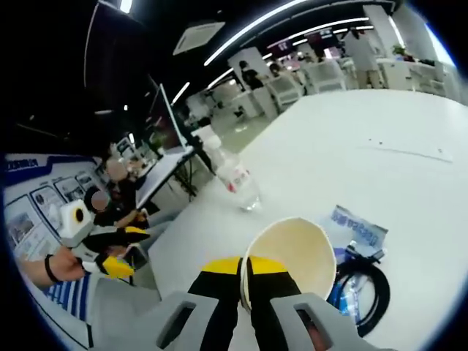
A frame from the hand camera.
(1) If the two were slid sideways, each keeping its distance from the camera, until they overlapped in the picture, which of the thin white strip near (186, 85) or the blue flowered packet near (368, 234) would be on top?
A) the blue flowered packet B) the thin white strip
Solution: A
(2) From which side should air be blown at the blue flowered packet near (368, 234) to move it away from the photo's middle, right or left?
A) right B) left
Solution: B
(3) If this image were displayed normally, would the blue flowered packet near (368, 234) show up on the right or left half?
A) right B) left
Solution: A
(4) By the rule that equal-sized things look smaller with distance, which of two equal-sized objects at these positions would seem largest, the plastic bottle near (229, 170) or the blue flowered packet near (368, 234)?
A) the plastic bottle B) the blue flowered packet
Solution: B
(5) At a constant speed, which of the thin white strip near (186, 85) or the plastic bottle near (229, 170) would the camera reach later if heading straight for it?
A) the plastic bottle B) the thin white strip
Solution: B
